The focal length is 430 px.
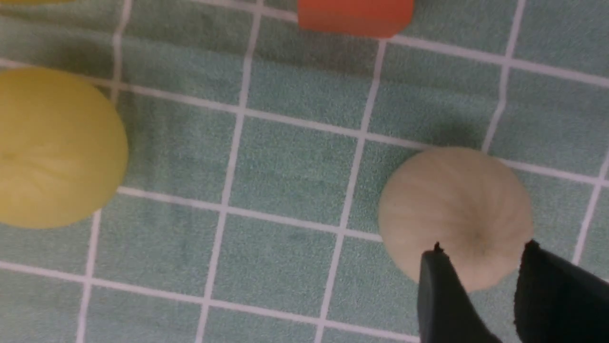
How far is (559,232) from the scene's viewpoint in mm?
174

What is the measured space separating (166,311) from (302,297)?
0.055 meters

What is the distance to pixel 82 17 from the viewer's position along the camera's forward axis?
0.160 meters

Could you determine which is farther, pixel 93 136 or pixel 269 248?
pixel 269 248

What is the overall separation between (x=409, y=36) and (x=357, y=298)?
4.13 inches

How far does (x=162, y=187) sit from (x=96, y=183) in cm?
2.9

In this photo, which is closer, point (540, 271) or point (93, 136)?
point (540, 271)

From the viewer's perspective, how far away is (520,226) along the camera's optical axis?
0.140 m

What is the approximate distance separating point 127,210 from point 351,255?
90 mm

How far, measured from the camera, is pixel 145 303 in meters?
0.175

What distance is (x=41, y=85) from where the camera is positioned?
0.443 feet

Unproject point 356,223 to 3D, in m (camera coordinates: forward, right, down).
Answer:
(0.172, 0.017, 0.017)

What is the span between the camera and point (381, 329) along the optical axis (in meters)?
0.178

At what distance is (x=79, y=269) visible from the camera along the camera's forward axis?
173mm

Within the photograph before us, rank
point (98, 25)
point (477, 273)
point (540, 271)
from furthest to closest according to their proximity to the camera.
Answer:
point (98, 25)
point (477, 273)
point (540, 271)

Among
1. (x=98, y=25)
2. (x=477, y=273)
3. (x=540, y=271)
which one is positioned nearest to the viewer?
(x=540, y=271)

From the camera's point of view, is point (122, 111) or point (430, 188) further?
point (122, 111)

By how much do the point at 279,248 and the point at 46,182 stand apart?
8.3 cm

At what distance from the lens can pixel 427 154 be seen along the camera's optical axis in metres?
0.148

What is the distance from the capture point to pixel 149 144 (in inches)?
6.56

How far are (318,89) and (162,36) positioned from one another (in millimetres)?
61

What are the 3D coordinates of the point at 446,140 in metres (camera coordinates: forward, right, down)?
(0.169, 0.052, -0.015)

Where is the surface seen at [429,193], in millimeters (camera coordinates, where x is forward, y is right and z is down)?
(138, 37, 4)
